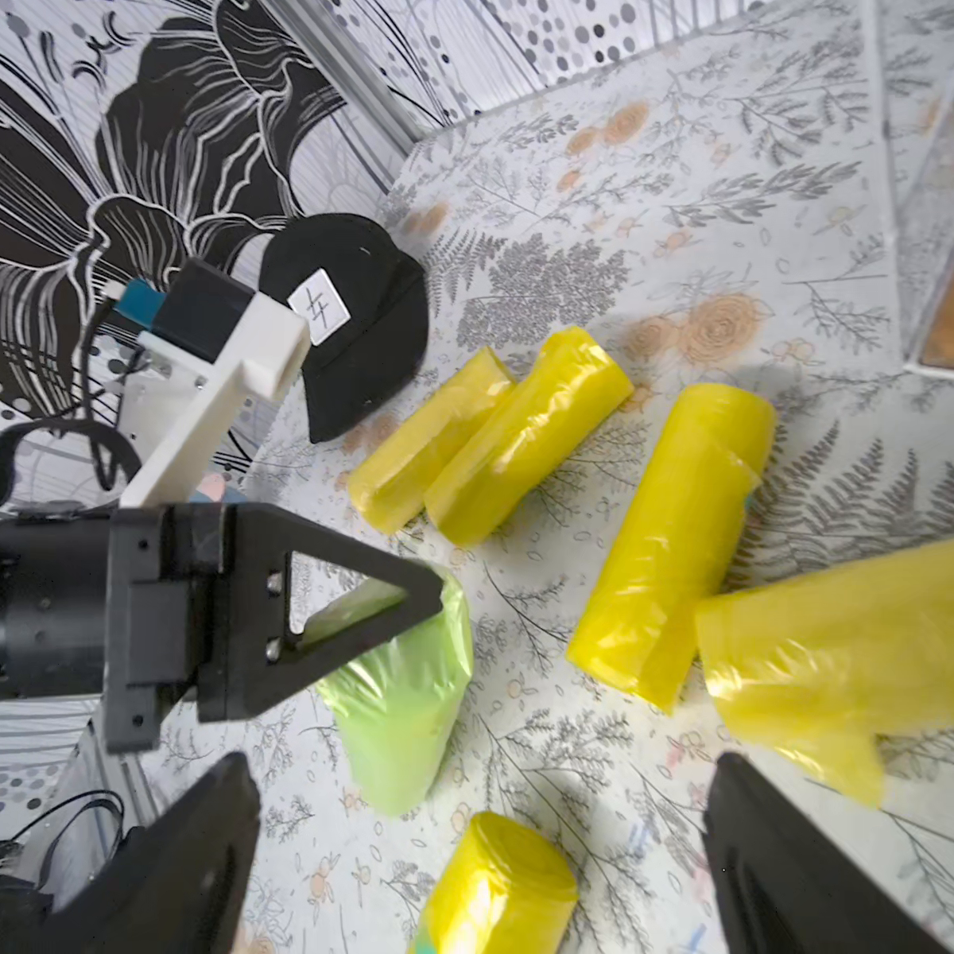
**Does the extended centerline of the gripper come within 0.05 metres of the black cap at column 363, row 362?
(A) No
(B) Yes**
A

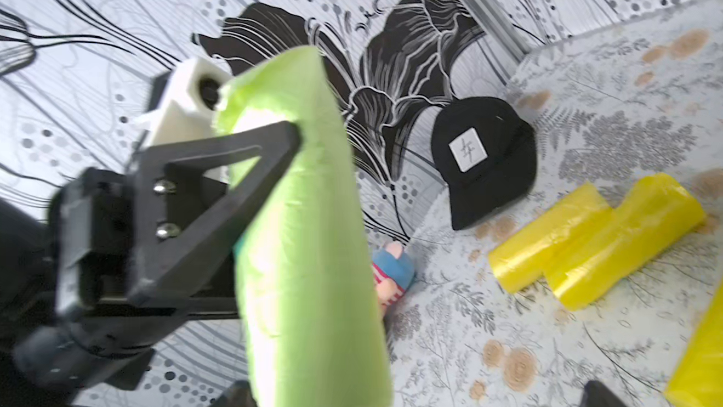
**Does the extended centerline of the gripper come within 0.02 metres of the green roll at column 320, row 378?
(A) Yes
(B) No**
B

